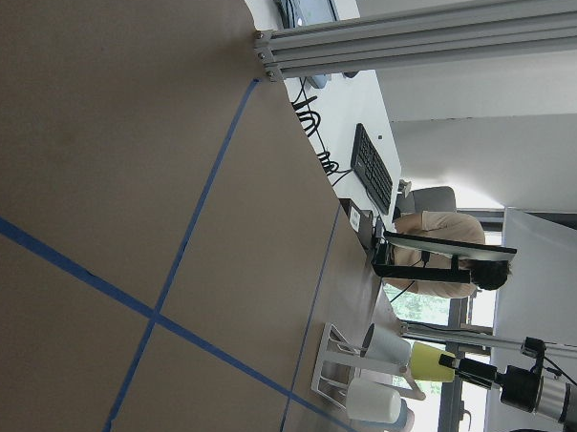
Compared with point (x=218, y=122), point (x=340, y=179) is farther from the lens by 68.2 centimetres.
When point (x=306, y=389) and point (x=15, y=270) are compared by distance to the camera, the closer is point (x=15, y=270).
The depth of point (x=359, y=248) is 108.2 centimetres.
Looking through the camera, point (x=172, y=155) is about 47.3 centimetres away.
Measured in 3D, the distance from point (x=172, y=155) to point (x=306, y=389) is 54.5 centimetres.
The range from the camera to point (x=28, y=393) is 34.0 centimetres.
